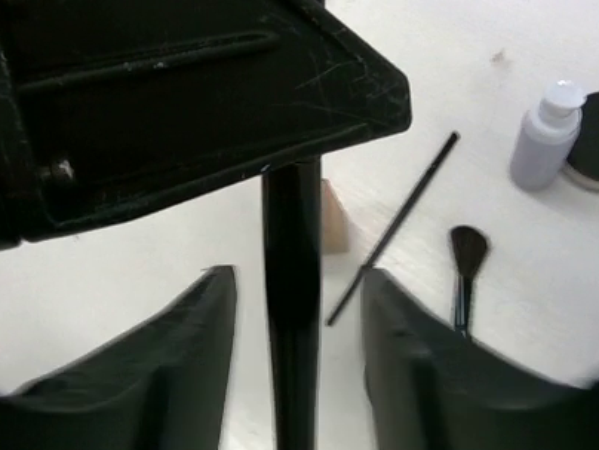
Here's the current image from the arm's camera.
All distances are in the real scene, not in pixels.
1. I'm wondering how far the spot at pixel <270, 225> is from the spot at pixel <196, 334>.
3.3 cm or so.
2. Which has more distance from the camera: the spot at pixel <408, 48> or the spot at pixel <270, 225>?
It's the spot at pixel <408, 48>.
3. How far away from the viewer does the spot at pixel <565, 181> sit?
It's about 38.8 cm away.
